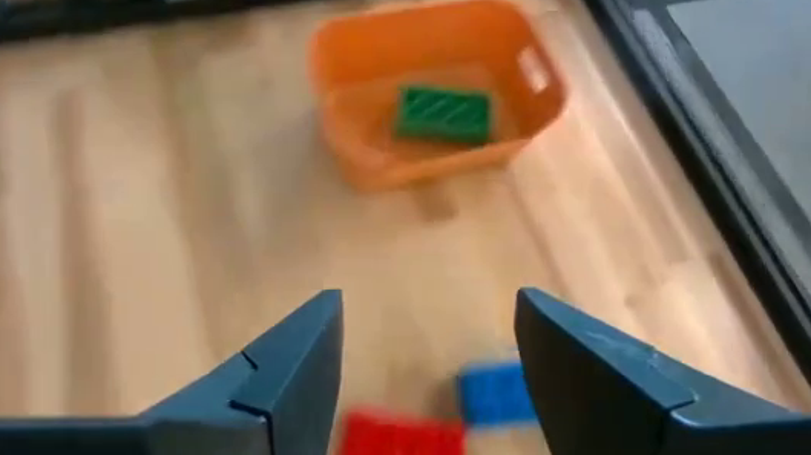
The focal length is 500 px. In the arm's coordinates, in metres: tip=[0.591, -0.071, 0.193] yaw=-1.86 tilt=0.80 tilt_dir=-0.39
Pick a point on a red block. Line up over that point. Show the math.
Red block: at (400, 445)
Spot straight below the gripper: (379, 406)
Gap right in the image ≈ 0.010 m
Gap up in the image ≈ -0.020 m
Image right, in the arm's axes = (cos(yaw), sin(yaw)) = (cos(-1.86), sin(-1.86)) = (-0.285, -0.958)
Image up, in the arm's axes = (-sin(yaw), cos(yaw)) = (0.958, -0.285)
Move = gap right × image right + gap up × image up = 0.010 × (-0.285, -0.958) + (-0.020) × (0.958, -0.285) = (-0.022, -0.004) m
Target = tip + move = (0.591, -0.071) + (-0.022, -0.004) = (0.569, -0.075) m
Distance to move = √((-0.022)² + (-0.004)²) = 0.022 m
Lined up before moving (within 0.02 m)? 0.022 ≥ 0.02, so no
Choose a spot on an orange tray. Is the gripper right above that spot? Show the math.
Orange tray: at (365, 166)
Spot straight below the gripper: (379, 406)
Gap right in the image ≈ -0.014 m
Gap up in the image ≈ 0.137 m
Image right, in the arm's axes = (cos(yaw), sin(yaw)) = (cos(-1.86), sin(-1.86)) = (-0.285, -0.958)
Image up, in the arm's axes = (-sin(yaw), cos(yaw)) = (0.958, -0.285)
Move = gap right × image right + gap up × image up = -0.014 × (-0.285, -0.958) + 0.137 × (0.958, -0.285) = (0.135, -0.026) m
Target = tip + move = (0.591, -0.071) + (0.135, -0.026) = (0.726, -0.097) m
Distance to move = √(0.135² + (-0.026)²) = 0.137 m
Lined up (within 0.02 m)? 0.137 ≥ 0.02, so no
